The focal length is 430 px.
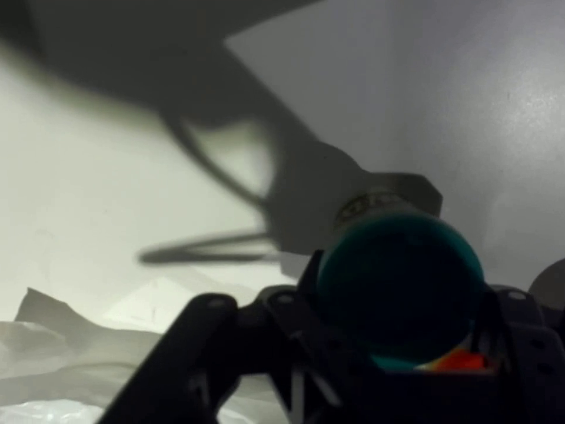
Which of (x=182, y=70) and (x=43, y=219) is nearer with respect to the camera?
(x=182, y=70)

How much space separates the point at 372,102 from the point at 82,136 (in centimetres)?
12.3

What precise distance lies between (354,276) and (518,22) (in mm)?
110

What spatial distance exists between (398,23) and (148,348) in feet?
0.65

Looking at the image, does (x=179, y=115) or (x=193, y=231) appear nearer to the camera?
(x=179, y=115)

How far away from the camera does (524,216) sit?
0.18 meters

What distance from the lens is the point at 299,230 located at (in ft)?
0.65

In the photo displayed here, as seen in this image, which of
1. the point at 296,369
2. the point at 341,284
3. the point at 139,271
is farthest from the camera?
the point at 139,271

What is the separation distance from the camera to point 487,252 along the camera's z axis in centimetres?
19.2

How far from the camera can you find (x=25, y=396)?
0.20 meters

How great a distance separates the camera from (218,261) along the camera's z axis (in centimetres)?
20.8

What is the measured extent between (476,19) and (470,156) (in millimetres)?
52

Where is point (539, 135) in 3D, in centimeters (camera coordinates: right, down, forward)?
(10.3, -3.1, 16.9)

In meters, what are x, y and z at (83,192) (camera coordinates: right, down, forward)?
(-0.090, -0.009, 0.200)

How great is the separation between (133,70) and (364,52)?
3.60 inches

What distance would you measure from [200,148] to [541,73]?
138mm

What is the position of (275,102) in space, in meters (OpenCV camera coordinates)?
(-0.003, -0.044, 0.175)

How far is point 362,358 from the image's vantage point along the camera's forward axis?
0.09 metres

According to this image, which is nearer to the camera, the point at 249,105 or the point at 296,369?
the point at 296,369

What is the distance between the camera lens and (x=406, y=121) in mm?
172

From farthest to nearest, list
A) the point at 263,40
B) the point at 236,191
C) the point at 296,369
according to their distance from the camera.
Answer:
1. the point at 236,191
2. the point at 263,40
3. the point at 296,369

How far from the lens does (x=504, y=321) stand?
4.22 inches

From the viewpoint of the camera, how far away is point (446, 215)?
187 mm
